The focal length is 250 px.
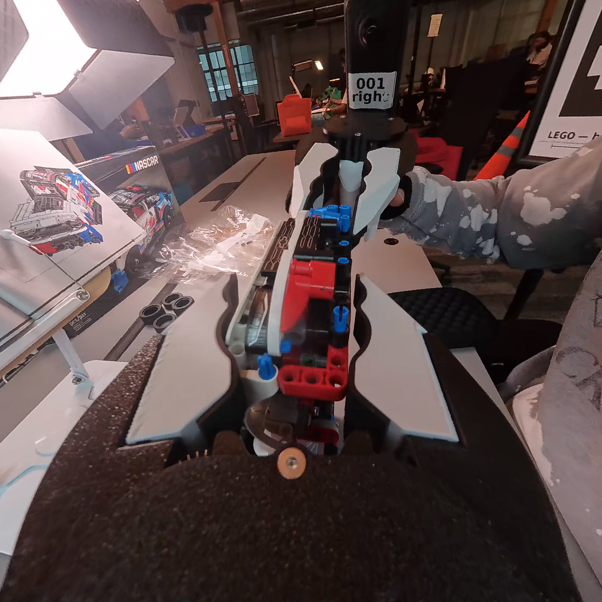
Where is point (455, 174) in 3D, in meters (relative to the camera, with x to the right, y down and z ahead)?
(0.632, -0.519, 1.034)

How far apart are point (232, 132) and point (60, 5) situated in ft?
16.191

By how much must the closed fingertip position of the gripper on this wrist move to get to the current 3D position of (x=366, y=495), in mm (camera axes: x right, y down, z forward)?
(12, 51, -105)

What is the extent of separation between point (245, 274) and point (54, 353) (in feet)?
1.248

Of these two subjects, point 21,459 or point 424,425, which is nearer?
point 424,425

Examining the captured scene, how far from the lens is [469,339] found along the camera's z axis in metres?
0.370

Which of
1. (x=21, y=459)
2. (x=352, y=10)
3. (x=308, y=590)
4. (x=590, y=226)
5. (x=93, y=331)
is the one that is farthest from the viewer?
(x=93, y=331)

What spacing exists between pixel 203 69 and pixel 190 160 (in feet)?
9.921

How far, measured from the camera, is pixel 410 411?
66mm

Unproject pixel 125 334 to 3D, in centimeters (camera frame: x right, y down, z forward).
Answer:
(-33.9, 6.4, 48.7)

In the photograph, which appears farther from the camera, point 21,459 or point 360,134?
point 21,459

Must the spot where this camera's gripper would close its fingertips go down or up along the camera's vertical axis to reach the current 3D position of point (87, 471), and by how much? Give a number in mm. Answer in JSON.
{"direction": "down", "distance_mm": 51}

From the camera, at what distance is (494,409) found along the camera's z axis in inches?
2.61

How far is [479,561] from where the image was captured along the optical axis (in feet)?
0.131

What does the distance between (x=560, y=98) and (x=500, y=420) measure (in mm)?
720

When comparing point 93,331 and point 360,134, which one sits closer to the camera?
point 360,134

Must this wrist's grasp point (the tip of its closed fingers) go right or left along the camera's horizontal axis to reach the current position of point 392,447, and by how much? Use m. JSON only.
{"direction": "right", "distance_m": 0.024}

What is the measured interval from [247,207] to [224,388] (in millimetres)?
916

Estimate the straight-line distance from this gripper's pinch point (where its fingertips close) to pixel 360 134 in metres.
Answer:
0.146

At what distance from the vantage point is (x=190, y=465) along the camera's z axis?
0.051m

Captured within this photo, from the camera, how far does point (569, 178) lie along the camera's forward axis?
0.958ft

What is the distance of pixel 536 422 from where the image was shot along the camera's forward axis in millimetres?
263

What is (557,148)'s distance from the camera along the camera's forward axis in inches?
19.63

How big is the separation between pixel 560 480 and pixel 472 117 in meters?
1.288

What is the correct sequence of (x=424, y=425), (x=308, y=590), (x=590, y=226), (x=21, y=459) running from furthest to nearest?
(x=21, y=459) → (x=590, y=226) → (x=424, y=425) → (x=308, y=590)

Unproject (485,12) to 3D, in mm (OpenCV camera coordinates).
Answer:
(3336, -5203, 4558)

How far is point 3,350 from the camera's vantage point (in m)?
0.236
